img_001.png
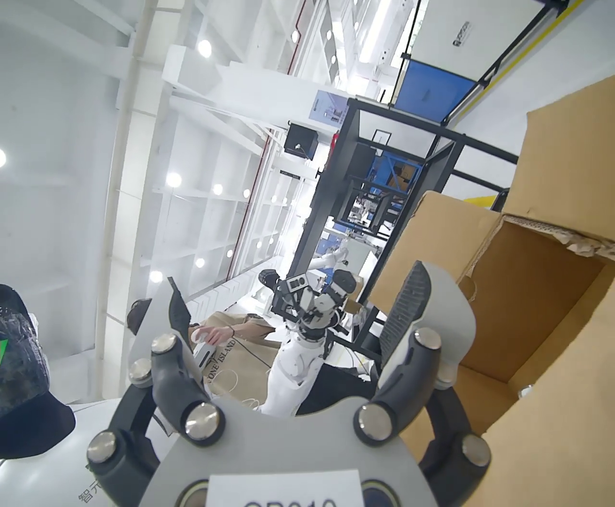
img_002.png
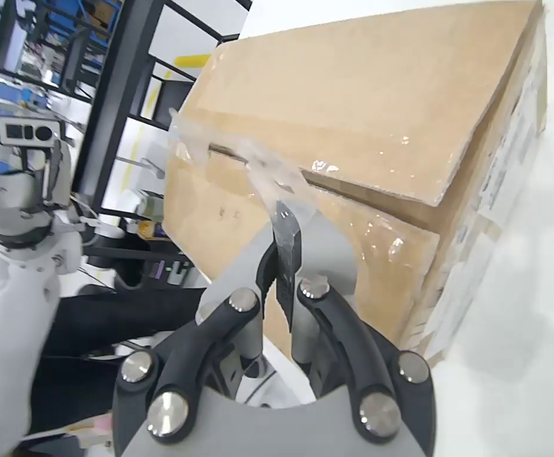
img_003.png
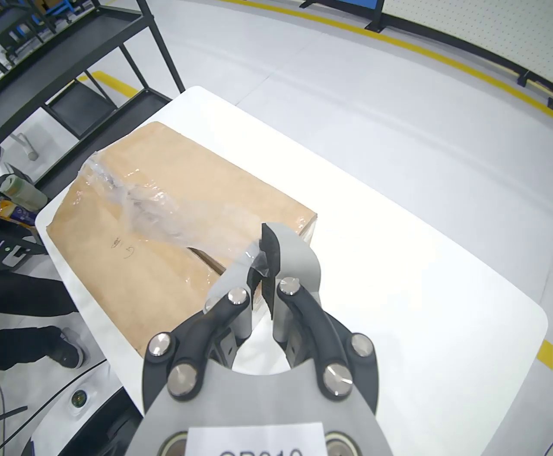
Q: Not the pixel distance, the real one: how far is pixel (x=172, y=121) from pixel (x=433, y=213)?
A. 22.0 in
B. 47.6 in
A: B
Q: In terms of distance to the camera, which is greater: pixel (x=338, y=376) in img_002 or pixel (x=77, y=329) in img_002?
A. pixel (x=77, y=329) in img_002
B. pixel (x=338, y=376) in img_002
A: A
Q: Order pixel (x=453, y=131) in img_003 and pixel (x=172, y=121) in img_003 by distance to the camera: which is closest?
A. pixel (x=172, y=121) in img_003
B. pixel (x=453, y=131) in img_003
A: A
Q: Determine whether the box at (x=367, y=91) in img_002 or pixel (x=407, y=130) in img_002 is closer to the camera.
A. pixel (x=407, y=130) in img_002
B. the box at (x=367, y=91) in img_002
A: A
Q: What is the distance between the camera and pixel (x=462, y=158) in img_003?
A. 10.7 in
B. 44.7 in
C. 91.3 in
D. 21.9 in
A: B
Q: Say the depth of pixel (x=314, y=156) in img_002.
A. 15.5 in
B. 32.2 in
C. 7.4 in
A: C
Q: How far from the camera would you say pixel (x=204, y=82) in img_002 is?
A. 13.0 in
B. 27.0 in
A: A
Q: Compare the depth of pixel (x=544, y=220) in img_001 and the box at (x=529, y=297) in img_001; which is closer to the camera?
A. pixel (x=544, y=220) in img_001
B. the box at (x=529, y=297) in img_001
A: A
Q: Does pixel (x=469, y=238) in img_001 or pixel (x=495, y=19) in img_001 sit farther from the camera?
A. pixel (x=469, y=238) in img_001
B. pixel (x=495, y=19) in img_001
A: B
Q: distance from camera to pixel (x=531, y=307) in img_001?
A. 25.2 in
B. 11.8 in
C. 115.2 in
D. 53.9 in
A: B
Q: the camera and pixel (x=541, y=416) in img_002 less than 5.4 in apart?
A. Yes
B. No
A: B
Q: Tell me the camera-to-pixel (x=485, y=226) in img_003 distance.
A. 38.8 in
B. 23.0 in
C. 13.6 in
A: A
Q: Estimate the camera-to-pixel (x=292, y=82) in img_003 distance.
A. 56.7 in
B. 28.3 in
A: A
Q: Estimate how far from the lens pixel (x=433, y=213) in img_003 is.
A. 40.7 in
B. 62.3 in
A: A
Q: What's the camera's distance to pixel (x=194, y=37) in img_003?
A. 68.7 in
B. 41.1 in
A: A
